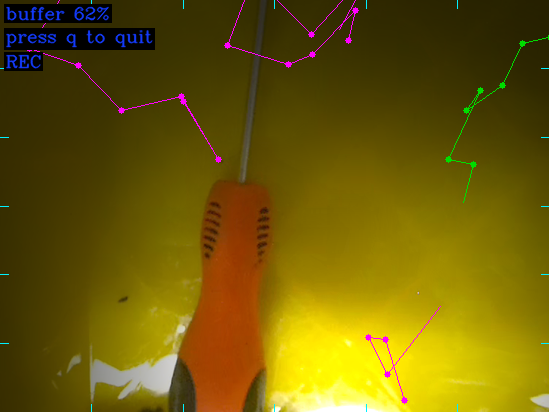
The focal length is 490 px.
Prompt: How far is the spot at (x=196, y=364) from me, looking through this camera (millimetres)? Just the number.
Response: 121

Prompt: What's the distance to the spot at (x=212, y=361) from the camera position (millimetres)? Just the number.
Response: 121

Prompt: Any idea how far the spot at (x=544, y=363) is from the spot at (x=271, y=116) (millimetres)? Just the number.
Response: 96

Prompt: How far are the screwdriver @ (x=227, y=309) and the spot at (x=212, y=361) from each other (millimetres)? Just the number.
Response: 12

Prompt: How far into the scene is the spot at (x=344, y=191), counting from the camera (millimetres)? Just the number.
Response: 137

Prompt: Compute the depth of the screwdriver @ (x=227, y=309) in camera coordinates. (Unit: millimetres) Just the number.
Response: 125

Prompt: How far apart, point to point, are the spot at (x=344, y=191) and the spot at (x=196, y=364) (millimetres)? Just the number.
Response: 56

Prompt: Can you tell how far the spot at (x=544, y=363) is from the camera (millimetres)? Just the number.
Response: 139

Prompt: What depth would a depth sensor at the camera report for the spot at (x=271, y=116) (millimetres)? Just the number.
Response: 135

